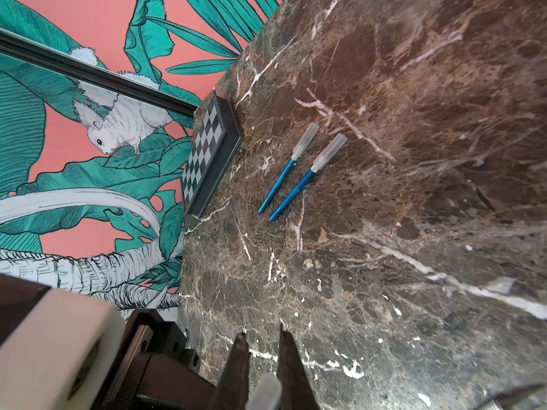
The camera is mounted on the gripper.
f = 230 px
From this vantage point, how far off is the checkered board at x=211, y=152?
about 0.450 m
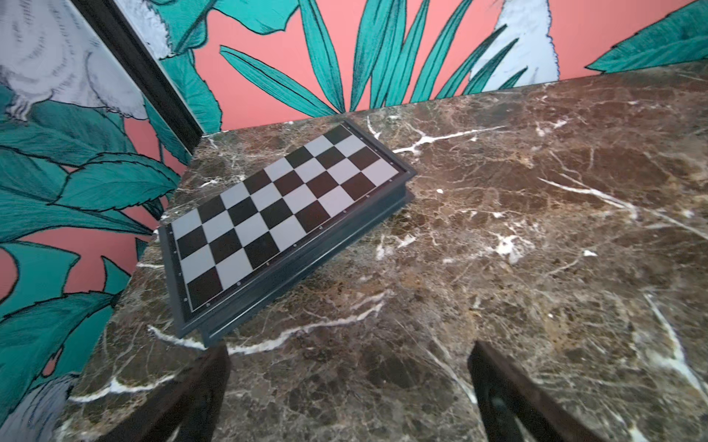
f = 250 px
From this vantage point, how far off is the checkered board at x=283, y=214?
about 0.254 m
